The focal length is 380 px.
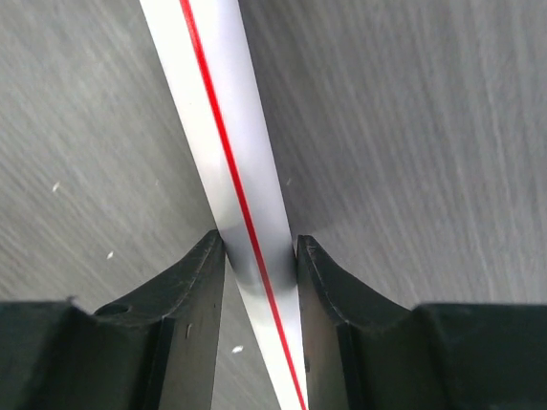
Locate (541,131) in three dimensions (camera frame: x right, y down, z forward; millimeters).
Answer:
(106, -29, 147)

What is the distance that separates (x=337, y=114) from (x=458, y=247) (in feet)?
0.30

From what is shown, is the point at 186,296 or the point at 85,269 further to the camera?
the point at 85,269

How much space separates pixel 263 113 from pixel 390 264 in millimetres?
93

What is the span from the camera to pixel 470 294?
7.51 inches

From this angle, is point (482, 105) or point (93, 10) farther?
point (482, 105)

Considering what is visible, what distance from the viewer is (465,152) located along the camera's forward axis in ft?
0.48

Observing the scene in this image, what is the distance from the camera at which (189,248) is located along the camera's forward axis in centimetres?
15.4

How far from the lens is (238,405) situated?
0.703 feet

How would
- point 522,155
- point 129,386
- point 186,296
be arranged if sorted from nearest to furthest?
point 129,386 → point 186,296 → point 522,155

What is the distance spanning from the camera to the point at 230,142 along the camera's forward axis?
0.11 meters

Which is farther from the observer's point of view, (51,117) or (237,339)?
(237,339)

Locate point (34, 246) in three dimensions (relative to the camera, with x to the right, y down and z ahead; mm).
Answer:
(-94, 16, 145)

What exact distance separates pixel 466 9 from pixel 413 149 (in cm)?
4.9

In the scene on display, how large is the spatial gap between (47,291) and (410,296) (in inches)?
6.55

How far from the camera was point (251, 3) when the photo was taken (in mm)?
111

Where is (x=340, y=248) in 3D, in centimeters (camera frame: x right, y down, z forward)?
(2.9, 1.9, 16.5)

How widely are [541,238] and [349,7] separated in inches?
5.63

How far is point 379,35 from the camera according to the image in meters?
0.12

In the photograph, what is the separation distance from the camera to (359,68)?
12.5 cm

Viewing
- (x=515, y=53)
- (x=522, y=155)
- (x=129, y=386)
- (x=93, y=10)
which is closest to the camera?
(x=129, y=386)

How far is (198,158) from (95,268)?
0.07m

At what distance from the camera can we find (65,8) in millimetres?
105
